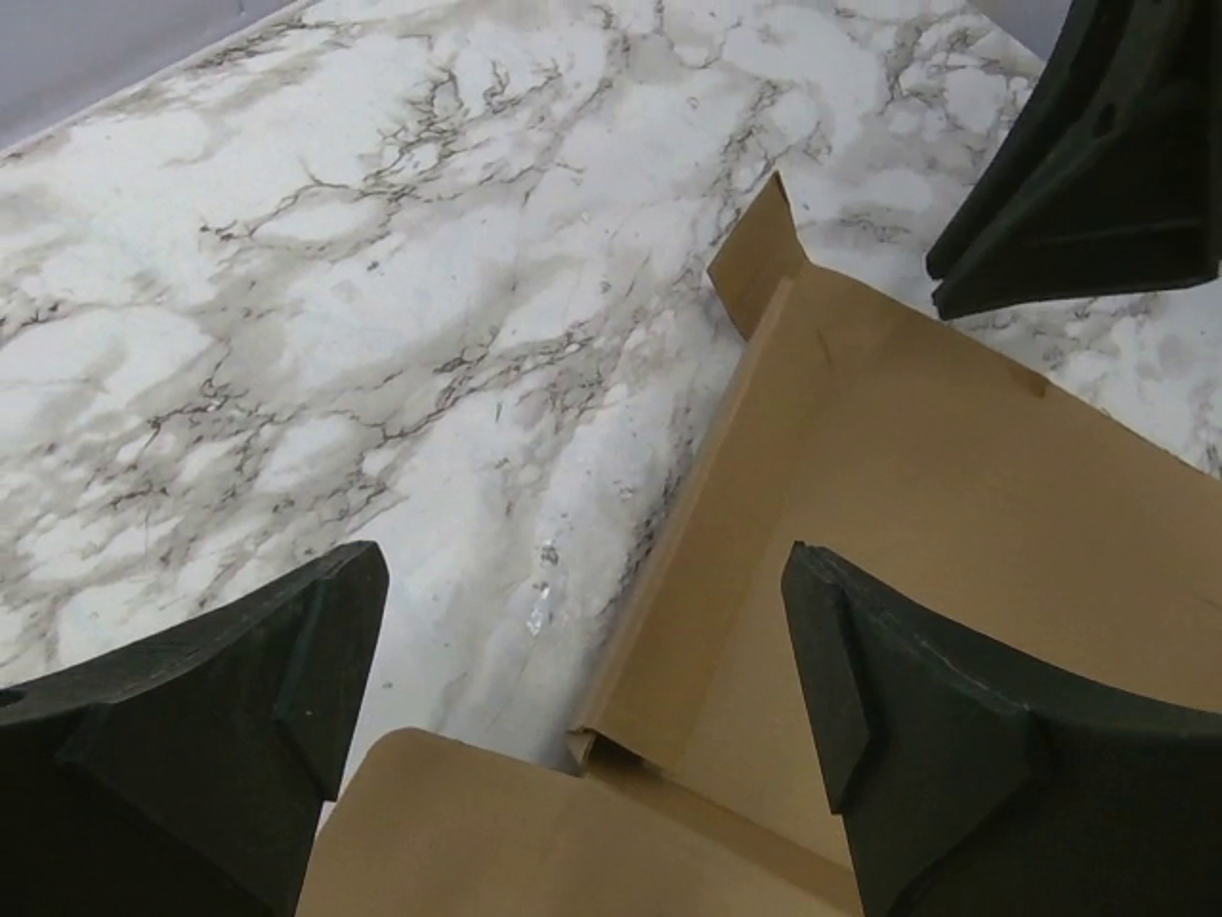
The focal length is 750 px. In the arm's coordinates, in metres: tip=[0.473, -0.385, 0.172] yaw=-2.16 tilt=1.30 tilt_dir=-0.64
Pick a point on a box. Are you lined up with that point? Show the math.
Box: pixel (875, 438)
Where the gripper would land if lowered vertically: (527, 677)
Gap right in the image ≈ 0.152 m
Gap up in the image ≈ 0.108 m
Image right, in the arm's axes = (cos(yaw), sin(yaw)) = (cos(-2.16), sin(-2.16)) = (-0.556, -0.831)
Image up, in the arm's axes = (-sin(yaw), cos(yaw)) = (0.831, -0.556)
Move = gap right · image right + gap up · image up = 0.152 · (-0.556, -0.831) + 0.108 · (0.831, -0.556) = (0.005, -0.186) m
New position = tip + move = (0.473, -0.385) + (0.005, -0.186) = (0.478, -0.571) m
Distance to move = √(0.005² + (-0.186)²) = 0.186 m
Lined up (within 0.02 m)? 0.186 ≥ 0.02, so no
